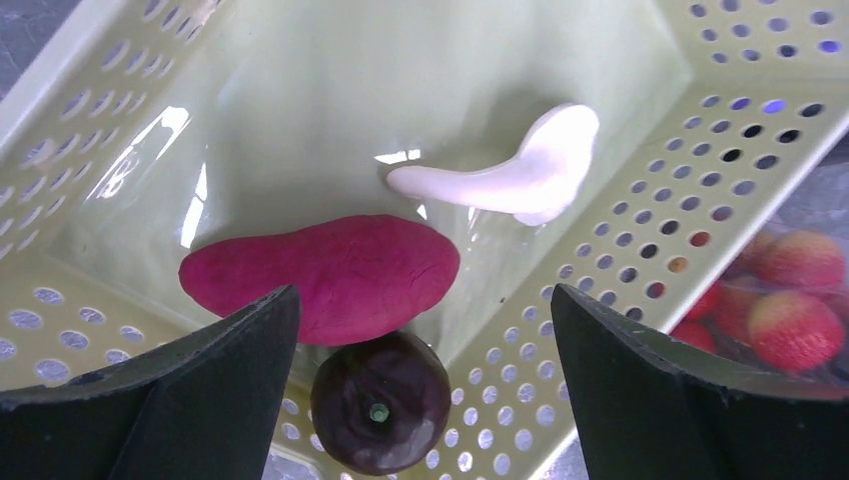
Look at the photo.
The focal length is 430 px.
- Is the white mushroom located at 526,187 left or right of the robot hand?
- Horizontally, the white mushroom located at 526,187 is offset from the gripper to the right.
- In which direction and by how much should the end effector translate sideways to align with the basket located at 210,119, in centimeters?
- I need to move sideways to line up with the basket located at 210,119, and the move is 8.4 centimeters to the left.
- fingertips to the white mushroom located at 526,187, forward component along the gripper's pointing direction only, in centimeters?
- Moving straight along its axis, the tool tip reaches the level of the white mushroom located at 526,187 after 5.9 centimeters.
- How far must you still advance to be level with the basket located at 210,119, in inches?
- Projected onto the approach axis, the distance from the fingertips to the basket located at 210,119 comes to 2.5 inches.
